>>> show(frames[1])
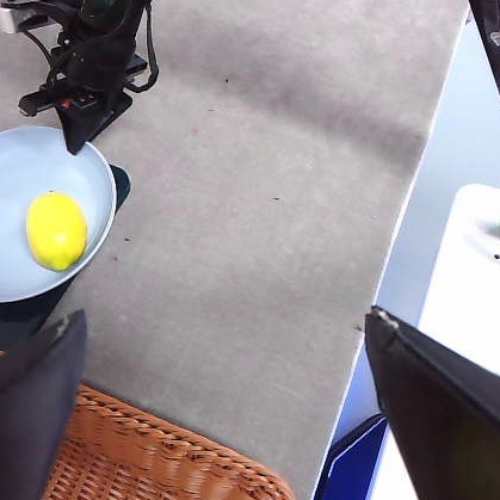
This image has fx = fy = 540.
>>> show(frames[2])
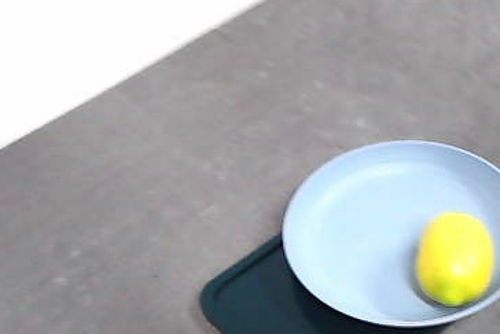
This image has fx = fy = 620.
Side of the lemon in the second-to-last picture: left.
